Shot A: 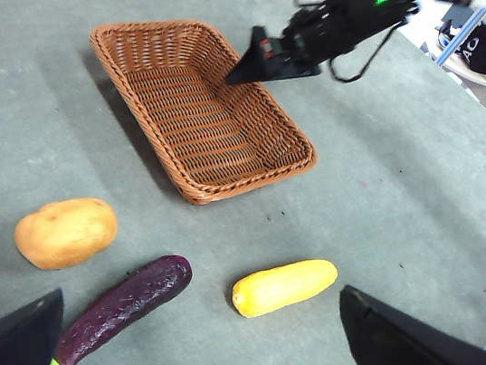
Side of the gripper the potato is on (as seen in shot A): left
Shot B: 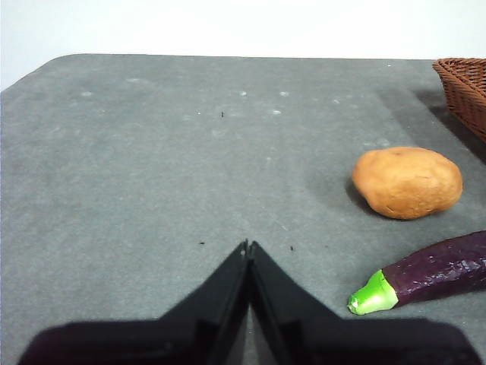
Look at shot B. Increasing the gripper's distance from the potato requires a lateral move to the left.
